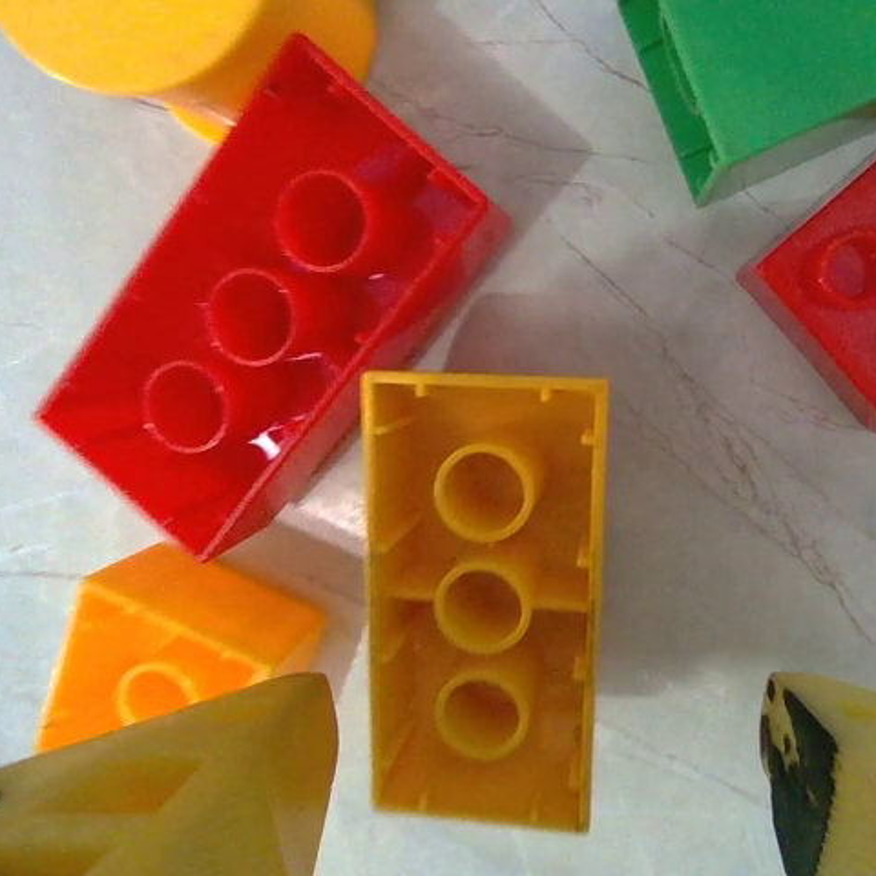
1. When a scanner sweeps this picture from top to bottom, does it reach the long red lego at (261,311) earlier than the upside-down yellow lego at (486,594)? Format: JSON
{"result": "yes"}
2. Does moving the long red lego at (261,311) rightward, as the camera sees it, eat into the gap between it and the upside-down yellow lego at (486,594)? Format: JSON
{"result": "yes"}
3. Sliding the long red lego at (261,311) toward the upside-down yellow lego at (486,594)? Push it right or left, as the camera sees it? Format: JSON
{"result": "right"}
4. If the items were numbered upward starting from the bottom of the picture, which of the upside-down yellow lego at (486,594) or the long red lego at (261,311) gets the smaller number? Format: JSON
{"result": "the upside-down yellow lego"}
